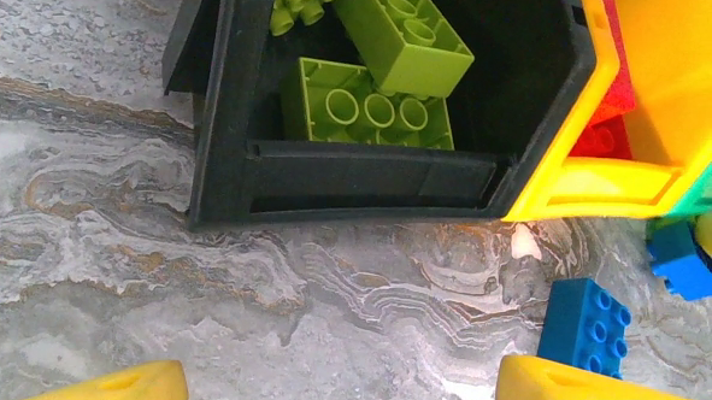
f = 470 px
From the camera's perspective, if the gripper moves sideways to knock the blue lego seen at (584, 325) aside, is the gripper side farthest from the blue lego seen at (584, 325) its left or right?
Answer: Left
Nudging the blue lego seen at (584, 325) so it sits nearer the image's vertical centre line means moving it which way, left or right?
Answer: Left
